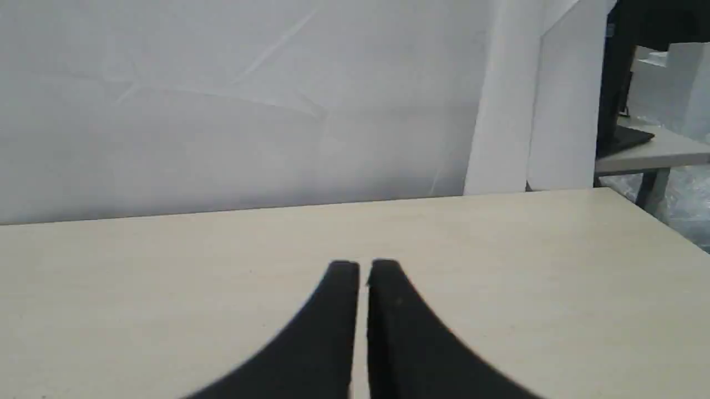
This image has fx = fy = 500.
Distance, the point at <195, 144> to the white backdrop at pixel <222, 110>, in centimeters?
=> 6.5 cm
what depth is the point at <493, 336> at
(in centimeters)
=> 46.4 cm
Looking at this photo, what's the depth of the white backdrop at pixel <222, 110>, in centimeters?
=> 70.4 cm
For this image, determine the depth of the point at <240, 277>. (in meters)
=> 0.556 m
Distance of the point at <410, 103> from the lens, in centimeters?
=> 74.1 cm
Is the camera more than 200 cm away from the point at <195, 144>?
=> no
